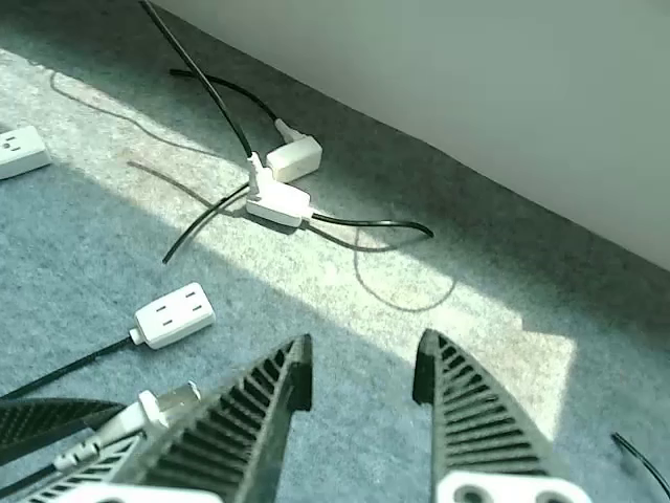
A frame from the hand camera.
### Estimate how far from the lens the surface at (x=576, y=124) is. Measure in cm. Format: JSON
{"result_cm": 39.2}

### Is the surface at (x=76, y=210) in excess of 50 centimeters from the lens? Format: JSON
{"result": false}

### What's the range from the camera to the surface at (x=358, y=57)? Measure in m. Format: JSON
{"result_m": 0.435}

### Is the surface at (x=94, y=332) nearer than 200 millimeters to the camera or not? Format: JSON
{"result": false}

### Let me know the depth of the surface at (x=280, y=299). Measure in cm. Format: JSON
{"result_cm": 36.5}

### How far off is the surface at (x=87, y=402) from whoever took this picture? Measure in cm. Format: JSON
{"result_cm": 17.1}

